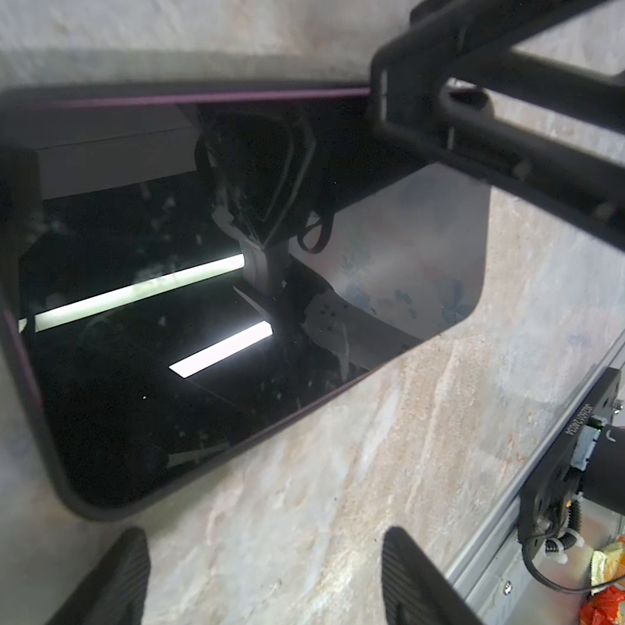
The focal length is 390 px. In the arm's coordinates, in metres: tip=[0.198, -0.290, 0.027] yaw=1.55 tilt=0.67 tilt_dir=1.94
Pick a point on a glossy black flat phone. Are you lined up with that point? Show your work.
Glossy black flat phone: at (198, 338)
Where the gripper would land if lowered vertically: (216, 503)
Gap right in the image ≈ -0.006 m
Gap up in the image ≈ 0.047 m
Image right, in the arm's axes = (cos(yaw), sin(yaw)) = (cos(1.55), sin(1.55)) = (0.021, 1.000)
Image up, in the arm's axes = (-sin(yaw), cos(yaw)) = (-1.000, 0.021)
Move = gap right · image right + gap up · image up = -0.006 · (0.021, 1.000) + 0.047 · (-1.000, 0.021) = (-0.047, -0.005) m
Goal = tip + move = (0.198, -0.290) + (-0.047, -0.005) = (0.151, -0.295) m
Length of the move = √((-0.047)² + (-0.005)²) = 0.047 m
Lined up (within 0.02 m)? 0.047 ≥ 0.02, so no
